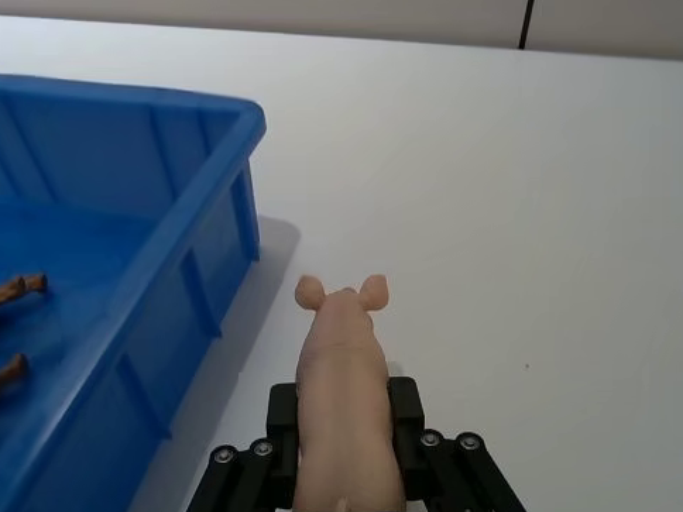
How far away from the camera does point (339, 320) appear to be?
0.173 meters

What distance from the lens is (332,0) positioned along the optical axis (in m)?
0.428

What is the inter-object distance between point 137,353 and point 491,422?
0.126 m

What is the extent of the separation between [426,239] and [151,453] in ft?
0.516

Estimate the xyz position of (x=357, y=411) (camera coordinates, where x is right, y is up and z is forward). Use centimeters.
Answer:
(0.4, -4.3, 15.2)

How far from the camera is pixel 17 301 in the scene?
9.70 inches

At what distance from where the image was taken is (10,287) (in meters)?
0.221

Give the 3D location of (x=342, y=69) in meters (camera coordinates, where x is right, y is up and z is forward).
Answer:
(0.000, 0.133, 0.397)

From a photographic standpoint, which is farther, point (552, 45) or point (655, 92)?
point (552, 45)

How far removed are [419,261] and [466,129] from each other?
0.390 ft

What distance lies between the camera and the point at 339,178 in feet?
1.020

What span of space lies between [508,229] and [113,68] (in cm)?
31.1

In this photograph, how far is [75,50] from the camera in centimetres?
43.1

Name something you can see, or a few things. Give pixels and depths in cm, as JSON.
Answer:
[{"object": "pink doll", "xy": [342, 373], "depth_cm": 15.9}]

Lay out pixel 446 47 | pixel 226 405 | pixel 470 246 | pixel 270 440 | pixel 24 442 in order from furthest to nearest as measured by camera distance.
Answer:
1. pixel 446 47
2. pixel 470 246
3. pixel 226 405
4. pixel 270 440
5. pixel 24 442

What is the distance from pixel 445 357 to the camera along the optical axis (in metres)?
0.224

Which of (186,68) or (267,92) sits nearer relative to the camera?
(267,92)

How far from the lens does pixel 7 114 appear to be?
0.256m
